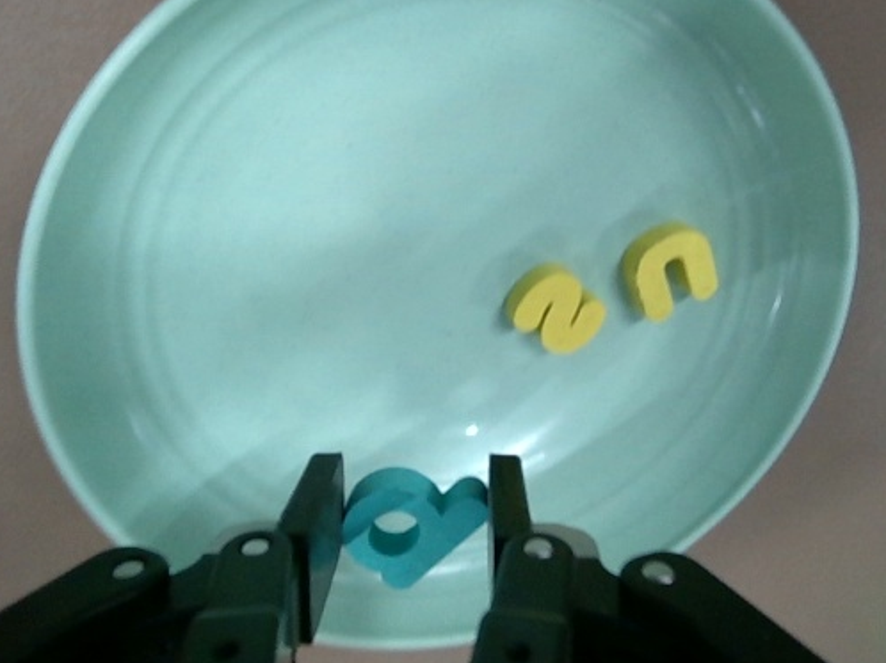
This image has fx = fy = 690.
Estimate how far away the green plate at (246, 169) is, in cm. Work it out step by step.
Real span ≈ 18.7 cm
Edges: (27, 225), (858, 225)
Span in the image = 858 - 27 = 831 px
Distance from the camera = focal length × real span / span in the image = 690 × 18.7 / 831 = 15.5 cm
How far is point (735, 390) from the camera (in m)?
0.202
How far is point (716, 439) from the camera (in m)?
0.206
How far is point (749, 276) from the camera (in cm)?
19.1
